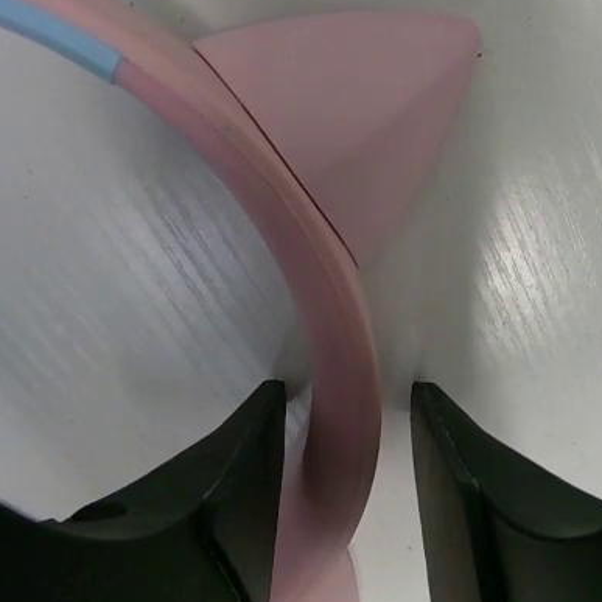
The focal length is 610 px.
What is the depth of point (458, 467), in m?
0.091
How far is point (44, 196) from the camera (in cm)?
13.1
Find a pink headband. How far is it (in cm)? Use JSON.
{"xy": [318, 271], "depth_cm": 12.0}
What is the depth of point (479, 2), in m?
0.111
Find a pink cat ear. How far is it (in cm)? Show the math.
Pixel: (355, 100)
Opposite edges: (280, 153), (459, 18)
Size in pixels = sqrt((459 - 280)^2 + (153 - 18)^2) = 224 px
Real size ≈ 4.1 cm
Distance from the camera = focal length * real size / size in pixels = 610 * 4.1 / 224 = 11.2 cm
